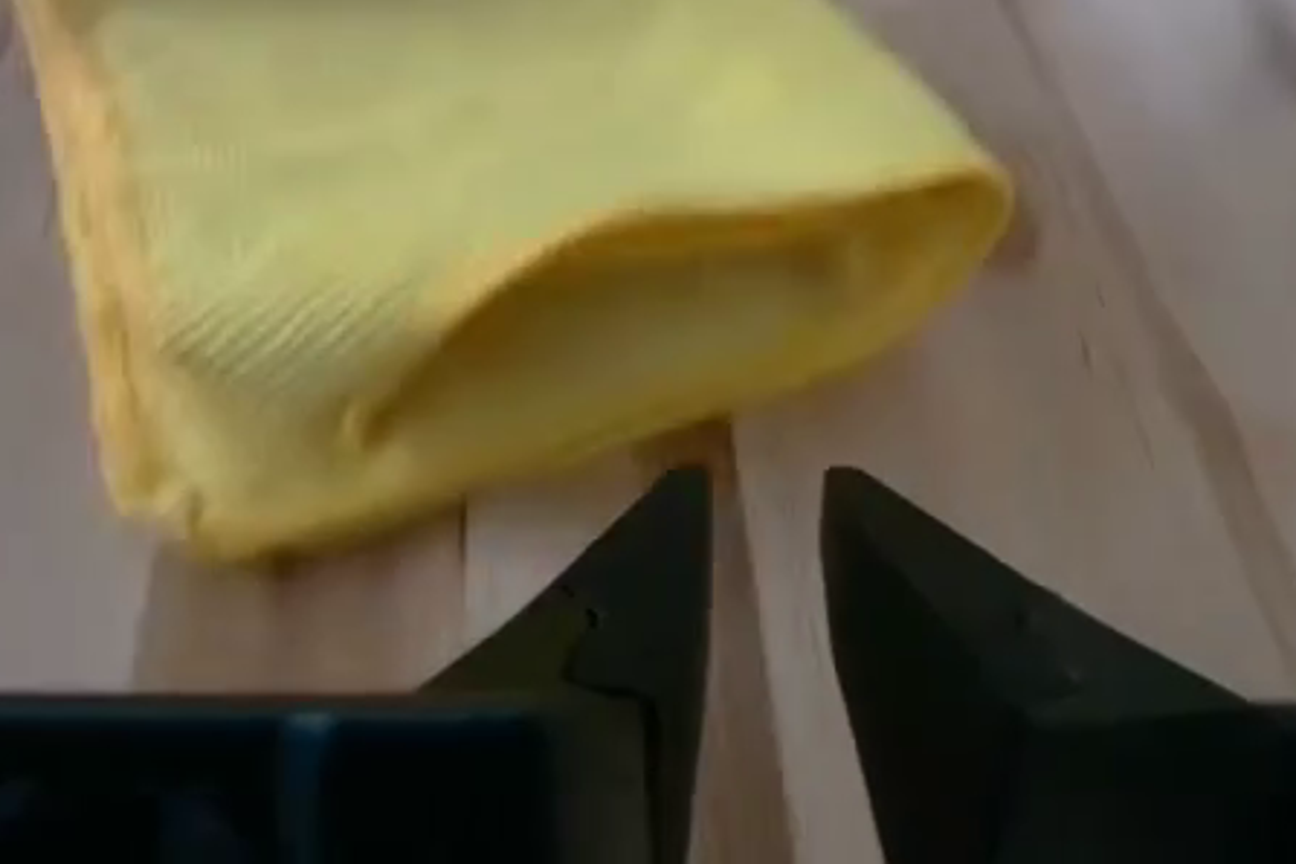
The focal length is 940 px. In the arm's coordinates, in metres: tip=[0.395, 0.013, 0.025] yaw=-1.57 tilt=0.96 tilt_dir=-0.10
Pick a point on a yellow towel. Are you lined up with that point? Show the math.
Yellow towel: pixel (511, 187)
Spot straight below the gripper: (726, 626)
Gap right in the picture ~ -0.038 m
Gap up in the picture ~ 0.051 m
Picture right, in the arm's axes = (cos(yaw), sin(yaw)) = (cos(-1.57), sin(-1.57)) = (0.001, -1.000)
Picture up, in the arm's axes = (-sin(yaw), cos(yaw)) = (1.000, 0.001)
Move = gap right * picture right + gap up * picture up = -0.038 * (0.001, -1.000) + 0.051 * (1.000, 0.001) = (0.051, 0.038) m
New position = tip + move = (0.395, 0.013) + (0.051, 0.038) = (0.446, 0.051) m
Distance to move = sqrt(0.051**2 + 0.038**2) = 0.064 m
Lined up (within 0.02 m)? 0.064 >= 0.02, so no
